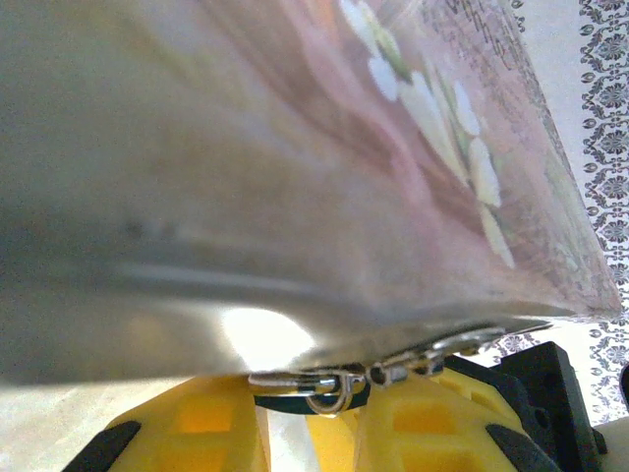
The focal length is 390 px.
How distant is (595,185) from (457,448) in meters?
0.607

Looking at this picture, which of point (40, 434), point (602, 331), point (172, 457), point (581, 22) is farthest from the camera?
point (602, 331)

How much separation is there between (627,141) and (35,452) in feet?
2.157

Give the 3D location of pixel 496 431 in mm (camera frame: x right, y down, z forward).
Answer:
(30, 30, 61)

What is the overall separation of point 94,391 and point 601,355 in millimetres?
664

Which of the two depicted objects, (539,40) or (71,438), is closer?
(71,438)

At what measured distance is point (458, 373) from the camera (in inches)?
5.03

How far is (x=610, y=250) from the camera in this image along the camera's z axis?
1.732ft

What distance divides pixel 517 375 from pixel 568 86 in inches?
20.77

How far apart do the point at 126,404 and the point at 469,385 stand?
0.129 m

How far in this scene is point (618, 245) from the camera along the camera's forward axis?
522mm

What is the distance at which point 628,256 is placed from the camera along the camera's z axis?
51.9 centimetres

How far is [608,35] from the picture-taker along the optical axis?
48.9cm

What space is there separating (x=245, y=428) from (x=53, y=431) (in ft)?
0.340

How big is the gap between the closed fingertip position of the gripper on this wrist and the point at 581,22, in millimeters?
629

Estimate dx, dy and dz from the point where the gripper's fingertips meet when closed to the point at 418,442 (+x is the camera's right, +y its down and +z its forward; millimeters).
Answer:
(16, -3, -35)

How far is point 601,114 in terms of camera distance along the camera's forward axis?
1.664ft

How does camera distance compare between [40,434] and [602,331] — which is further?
[602,331]

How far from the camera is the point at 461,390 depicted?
12.3cm

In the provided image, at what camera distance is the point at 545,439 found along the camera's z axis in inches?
4.95

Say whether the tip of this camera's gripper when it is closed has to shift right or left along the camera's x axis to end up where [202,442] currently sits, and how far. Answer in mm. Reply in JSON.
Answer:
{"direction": "left", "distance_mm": 17}

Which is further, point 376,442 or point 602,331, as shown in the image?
point 602,331

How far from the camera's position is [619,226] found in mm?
518

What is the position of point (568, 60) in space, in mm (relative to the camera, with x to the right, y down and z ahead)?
(352, -241, 516)

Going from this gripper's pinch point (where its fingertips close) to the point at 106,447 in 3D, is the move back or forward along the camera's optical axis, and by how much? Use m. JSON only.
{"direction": "back", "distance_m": 0.038}

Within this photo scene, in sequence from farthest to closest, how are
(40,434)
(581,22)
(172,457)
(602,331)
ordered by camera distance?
(602,331)
(581,22)
(40,434)
(172,457)

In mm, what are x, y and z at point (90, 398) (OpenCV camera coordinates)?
(-80, 59, 141)
